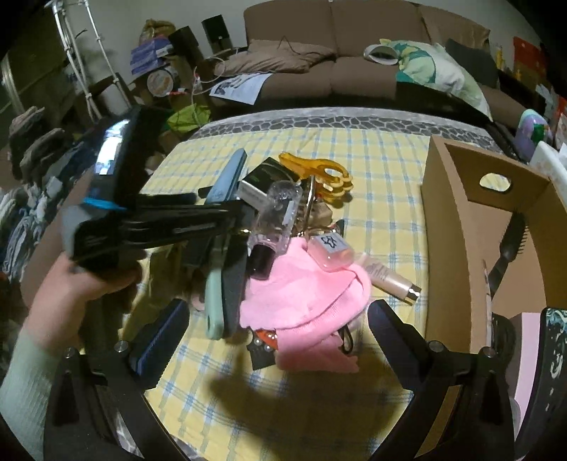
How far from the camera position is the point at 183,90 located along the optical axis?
1.035 meters

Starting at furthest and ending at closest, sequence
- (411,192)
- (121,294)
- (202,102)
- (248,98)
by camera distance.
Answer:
(202,102) > (248,98) > (411,192) > (121,294)

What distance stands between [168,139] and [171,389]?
1.560 meters

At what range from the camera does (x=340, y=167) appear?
24.4 centimetres

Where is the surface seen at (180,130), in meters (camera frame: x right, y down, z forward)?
(-0.605, -0.649, 1.143)

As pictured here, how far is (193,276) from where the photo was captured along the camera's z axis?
22.4 cm

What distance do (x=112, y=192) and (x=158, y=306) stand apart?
156 millimetres

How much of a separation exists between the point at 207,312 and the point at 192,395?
97 mm

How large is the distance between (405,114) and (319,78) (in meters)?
0.545

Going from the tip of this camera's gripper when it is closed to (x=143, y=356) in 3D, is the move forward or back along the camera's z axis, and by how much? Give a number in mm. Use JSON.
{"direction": "back", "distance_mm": 71}

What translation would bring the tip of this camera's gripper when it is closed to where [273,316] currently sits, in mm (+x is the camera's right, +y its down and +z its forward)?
(-5, 22, 24)

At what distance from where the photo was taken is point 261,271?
172 mm

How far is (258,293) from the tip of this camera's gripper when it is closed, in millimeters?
45

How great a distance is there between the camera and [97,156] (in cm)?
12.0

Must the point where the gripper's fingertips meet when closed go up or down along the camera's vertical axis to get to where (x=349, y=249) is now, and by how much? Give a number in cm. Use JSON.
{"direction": "up", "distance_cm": 2.5}

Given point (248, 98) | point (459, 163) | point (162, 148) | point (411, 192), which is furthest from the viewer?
point (162, 148)

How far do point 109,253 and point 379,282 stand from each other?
220mm

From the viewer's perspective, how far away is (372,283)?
192 mm

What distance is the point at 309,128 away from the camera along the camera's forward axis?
1.293ft

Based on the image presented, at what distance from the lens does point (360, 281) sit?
6.87 inches

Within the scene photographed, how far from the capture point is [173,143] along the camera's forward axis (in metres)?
1.341

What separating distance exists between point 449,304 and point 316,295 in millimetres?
105

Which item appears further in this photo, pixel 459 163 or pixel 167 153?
pixel 167 153

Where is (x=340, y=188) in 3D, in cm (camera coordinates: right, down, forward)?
(6.9, -5.4, 23.7)

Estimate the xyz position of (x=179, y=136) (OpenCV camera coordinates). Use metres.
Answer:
(-0.627, -0.629, 1.182)

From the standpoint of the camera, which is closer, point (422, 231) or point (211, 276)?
point (211, 276)

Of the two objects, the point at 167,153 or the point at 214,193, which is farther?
the point at 167,153
